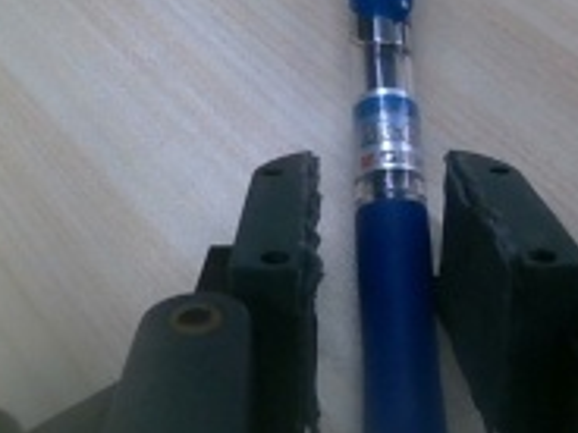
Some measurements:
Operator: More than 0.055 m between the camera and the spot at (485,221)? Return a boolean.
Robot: True
